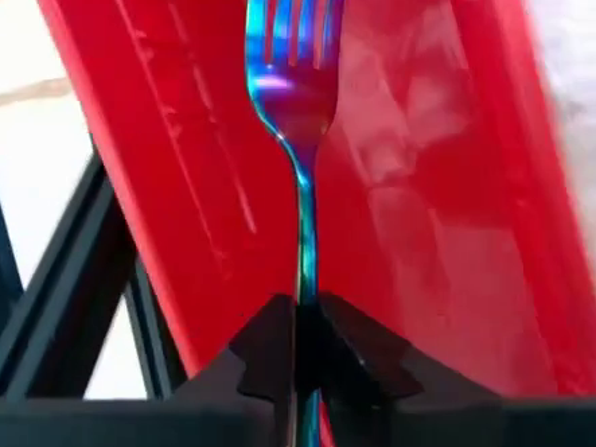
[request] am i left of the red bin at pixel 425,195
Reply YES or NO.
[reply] YES
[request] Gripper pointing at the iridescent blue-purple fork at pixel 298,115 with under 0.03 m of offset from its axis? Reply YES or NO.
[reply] NO
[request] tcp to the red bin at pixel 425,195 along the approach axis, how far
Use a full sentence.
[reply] The remaining forward travel before the fingers are even with the red bin at pixel 425,195 is 3.2 in.
